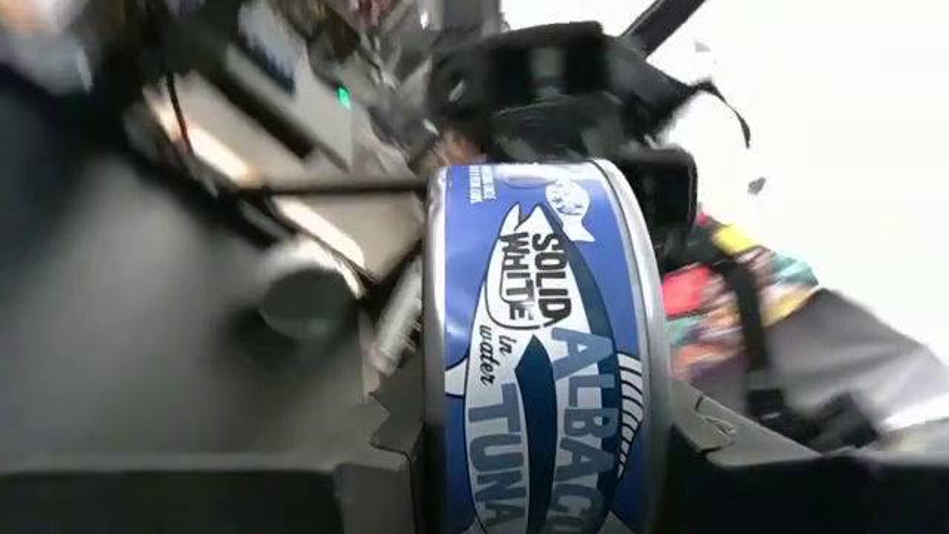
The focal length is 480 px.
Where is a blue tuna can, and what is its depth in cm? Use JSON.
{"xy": [549, 410], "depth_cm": 6.7}
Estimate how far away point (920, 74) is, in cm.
210.6
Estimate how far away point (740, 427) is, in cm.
6.4
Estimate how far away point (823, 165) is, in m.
2.609
